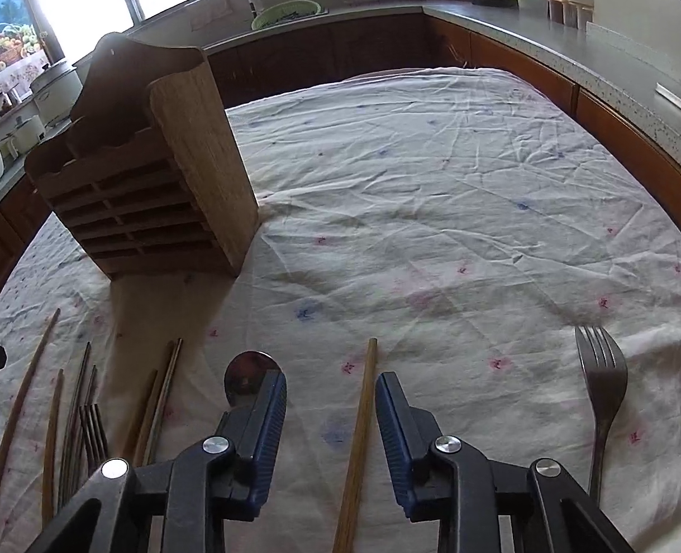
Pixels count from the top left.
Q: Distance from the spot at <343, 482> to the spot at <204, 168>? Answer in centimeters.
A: ~18.4 centimeters
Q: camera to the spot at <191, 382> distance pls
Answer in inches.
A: ~7.0 inches
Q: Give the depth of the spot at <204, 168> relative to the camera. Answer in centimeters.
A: ~18.6 centimeters
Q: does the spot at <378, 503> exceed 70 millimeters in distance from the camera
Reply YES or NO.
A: YES
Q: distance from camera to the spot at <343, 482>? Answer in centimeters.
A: ~13.1 centimeters
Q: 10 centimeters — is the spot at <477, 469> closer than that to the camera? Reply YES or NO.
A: YES
